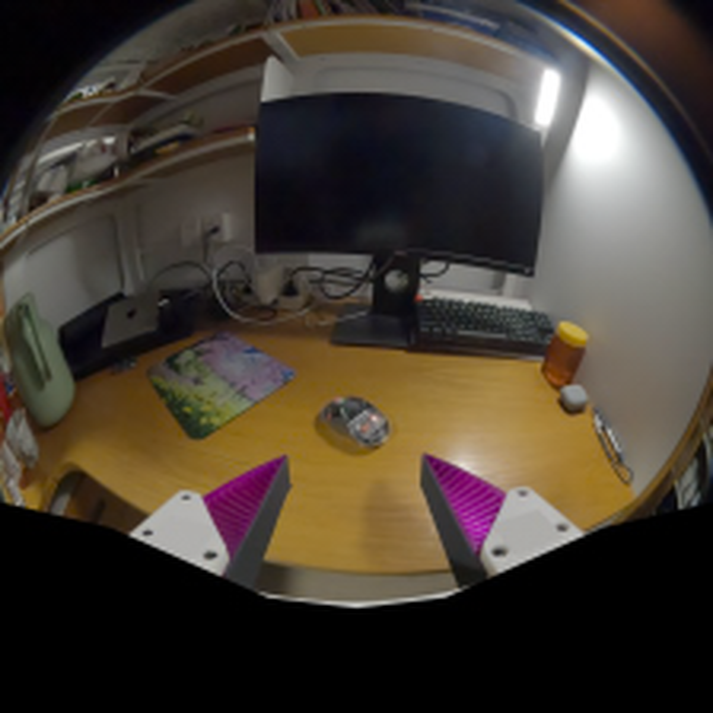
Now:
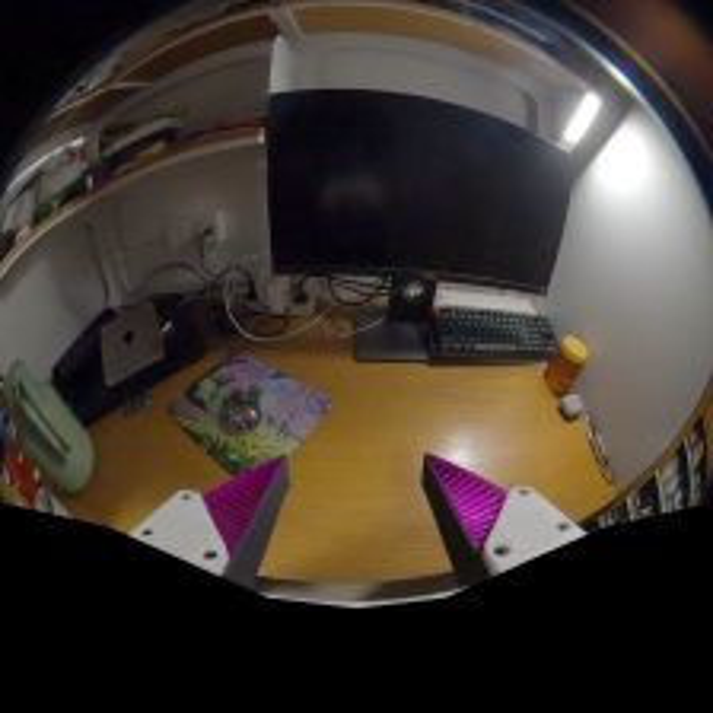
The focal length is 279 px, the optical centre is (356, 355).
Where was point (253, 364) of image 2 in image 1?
[233, 341]
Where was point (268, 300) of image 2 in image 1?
[258, 290]
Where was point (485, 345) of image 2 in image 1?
[470, 332]
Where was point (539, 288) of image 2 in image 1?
[523, 267]
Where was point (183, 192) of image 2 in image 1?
[197, 195]
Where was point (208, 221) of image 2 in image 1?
[215, 221]
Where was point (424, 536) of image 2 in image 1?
[367, 518]
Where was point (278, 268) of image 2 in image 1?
[260, 247]
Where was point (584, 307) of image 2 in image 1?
[580, 291]
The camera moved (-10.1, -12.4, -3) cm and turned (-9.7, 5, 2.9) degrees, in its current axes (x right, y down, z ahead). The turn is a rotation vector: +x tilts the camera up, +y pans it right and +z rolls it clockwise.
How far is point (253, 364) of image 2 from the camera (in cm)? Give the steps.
In image 1: (233, 341)
Lens distortion: too large to triangulate
Depth by eye ≈ 55.1 cm
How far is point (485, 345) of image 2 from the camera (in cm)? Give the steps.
In image 1: (470, 332)
Lens distortion: too large to triangulate
Depth by eye ≈ 55.8 cm
